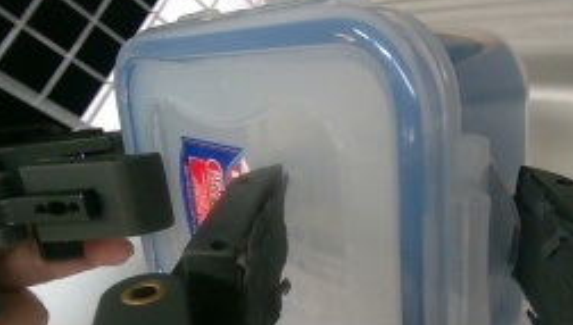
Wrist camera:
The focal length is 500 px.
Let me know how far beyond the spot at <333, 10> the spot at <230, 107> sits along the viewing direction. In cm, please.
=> Approximately 3.5 centimetres.
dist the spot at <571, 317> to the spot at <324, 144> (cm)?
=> My estimate is 5.0 centimetres.
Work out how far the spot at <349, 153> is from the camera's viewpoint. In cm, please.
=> Roughly 8.2 centimetres.
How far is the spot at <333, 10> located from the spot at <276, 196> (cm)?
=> roughly 3.4 centimetres
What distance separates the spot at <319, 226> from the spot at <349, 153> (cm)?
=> ~1.8 centimetres
